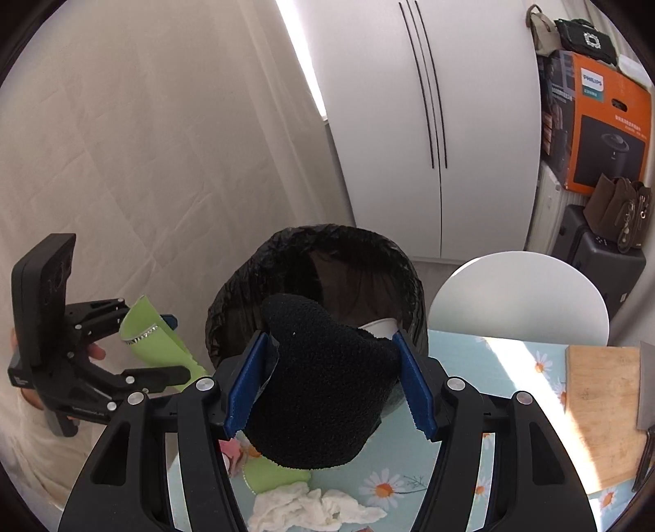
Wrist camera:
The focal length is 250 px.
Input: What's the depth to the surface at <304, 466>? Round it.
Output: About 4 inches.
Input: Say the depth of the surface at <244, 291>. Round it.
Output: The camera is 13 inches from the surface at <244, 291>.
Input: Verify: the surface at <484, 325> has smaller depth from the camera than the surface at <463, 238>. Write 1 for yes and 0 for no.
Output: 1
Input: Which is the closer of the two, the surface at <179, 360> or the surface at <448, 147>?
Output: It's the surface at <179, 360>.
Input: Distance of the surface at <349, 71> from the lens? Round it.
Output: Roughly 32 inches from the viewpoint.
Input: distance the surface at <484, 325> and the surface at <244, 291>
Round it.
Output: About 16 inches, straight-line.
